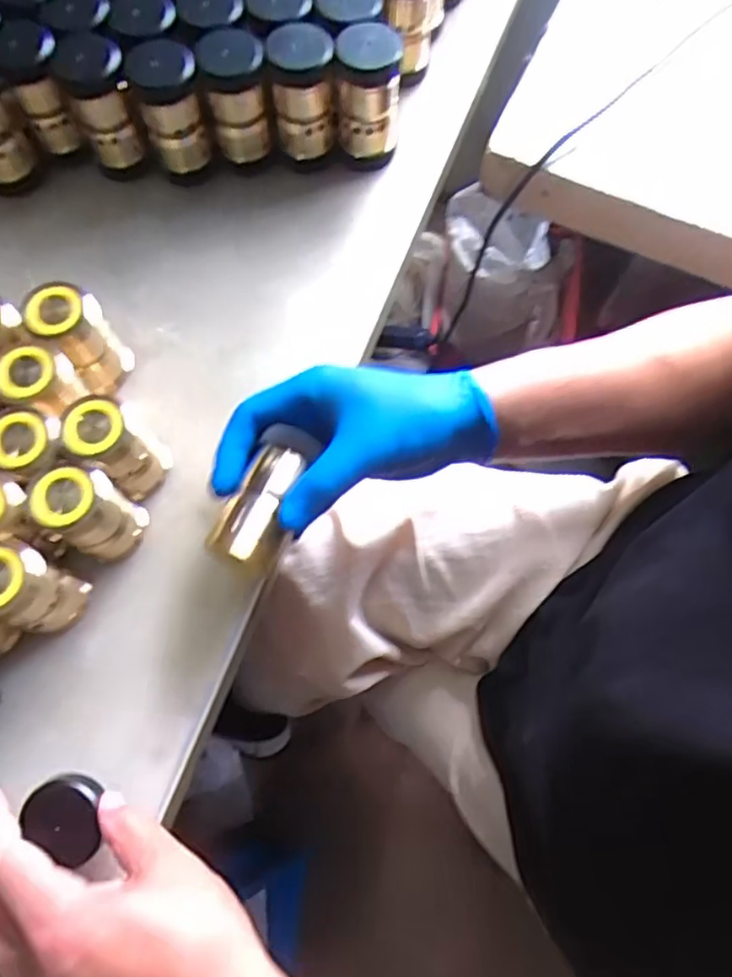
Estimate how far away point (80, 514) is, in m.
0.348
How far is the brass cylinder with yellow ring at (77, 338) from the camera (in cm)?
40.3
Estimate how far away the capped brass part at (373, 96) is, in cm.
43.6
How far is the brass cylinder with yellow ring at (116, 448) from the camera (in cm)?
38.3
